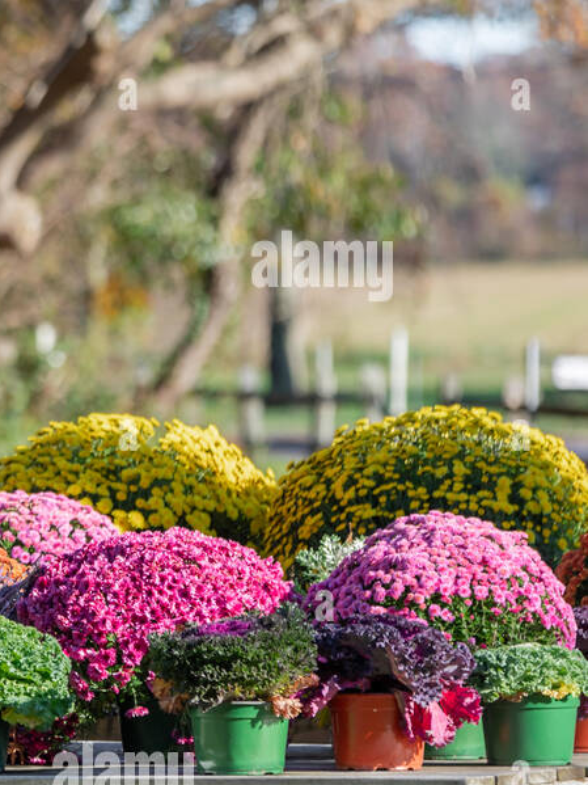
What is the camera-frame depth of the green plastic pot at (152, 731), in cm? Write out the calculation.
Edges: (121, 735), (192, 736)
True size across the line of sight ≈ 18.6 cm
Apparent size = √((192 - 121)² + (736 - 735)²) = 71 px
Focal length ≈ 4930 px
Depth = focal length × true size / apparent size = 4930 × 18.6 / 71 = 1291.5 cm
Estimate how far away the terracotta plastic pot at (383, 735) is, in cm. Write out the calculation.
Edges: (332, 742), (422, 742)
True size across the line of sight ≈ 22.0 cm
Apparent size = 422 - 332 = 90 px
Depth = focal length × true size / apparent size = 4930 × 22.0 / 90 = 1205.1 cm
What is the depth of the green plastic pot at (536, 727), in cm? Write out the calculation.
Edges: (483, 730), (575, 730)
True size across the line of sight ≈ 23.1 cm
Apparent size = 575 - 483 = 92 px
Depth = focal length × true size / apparent size = 4930 × 23.1 / 92 = 1237.9 cm
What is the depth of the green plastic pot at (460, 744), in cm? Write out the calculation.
Edges: (425, 747), (485, 747)
True size across the line of sight ≈ 15.6 cm
Apparent size = 485 - 425 = 60 px
Depth = focal length × true size / apparent size = 4930 × 15.6 / 60 = 1281.8 cm
